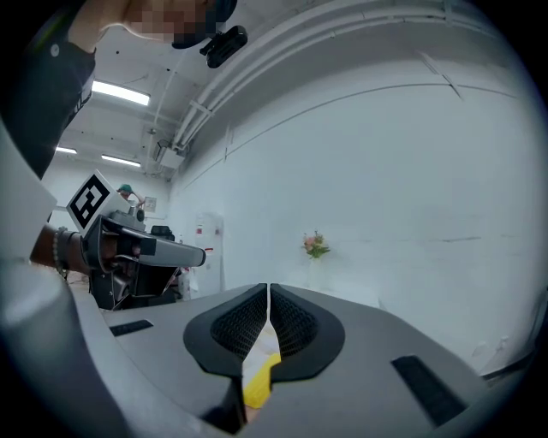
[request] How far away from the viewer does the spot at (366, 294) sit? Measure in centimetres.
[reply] ~56.2 cm.
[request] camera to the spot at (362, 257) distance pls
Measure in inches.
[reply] ~24.2 in.
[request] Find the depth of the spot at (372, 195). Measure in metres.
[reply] ~0.611 m.
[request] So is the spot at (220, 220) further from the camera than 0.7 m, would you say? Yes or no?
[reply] Yes.
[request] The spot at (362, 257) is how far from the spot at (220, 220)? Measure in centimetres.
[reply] ~134.4 cm.
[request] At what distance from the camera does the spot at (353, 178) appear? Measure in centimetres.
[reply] ~67.5 cm.
